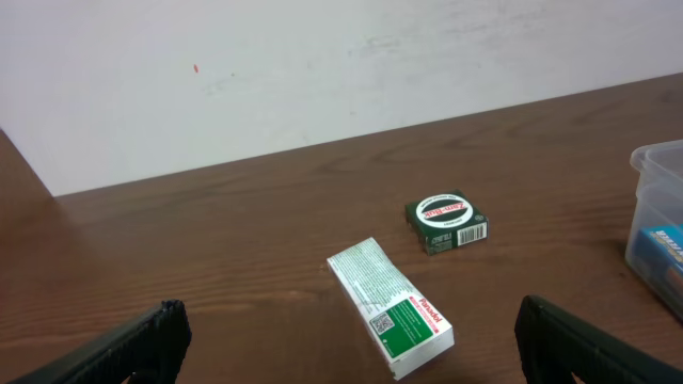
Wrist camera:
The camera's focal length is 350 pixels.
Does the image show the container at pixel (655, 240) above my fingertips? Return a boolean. true
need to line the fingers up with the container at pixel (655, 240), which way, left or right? right
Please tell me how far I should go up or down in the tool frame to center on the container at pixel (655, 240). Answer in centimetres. down: 6.5 centimetres
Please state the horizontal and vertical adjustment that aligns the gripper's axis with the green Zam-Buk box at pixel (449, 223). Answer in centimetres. right: 10.3 centimetres and down: 10.2 centimetres
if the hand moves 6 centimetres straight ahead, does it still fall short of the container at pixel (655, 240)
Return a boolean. true
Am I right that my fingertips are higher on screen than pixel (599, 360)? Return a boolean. true
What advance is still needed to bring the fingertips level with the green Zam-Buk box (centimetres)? 21.7 centimetres
